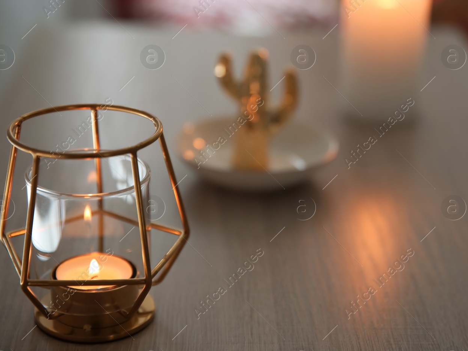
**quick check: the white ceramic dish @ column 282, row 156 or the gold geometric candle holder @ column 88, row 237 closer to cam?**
That would be the gold geometric candle holder.

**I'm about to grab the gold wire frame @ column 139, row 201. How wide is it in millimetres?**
100 millimeters or so.

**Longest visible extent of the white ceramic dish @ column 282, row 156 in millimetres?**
I make the white ceramic dish @ column 282, row 156 about 106 millimeters.

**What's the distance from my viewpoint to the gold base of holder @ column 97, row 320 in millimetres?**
It's 449 millimeters away.

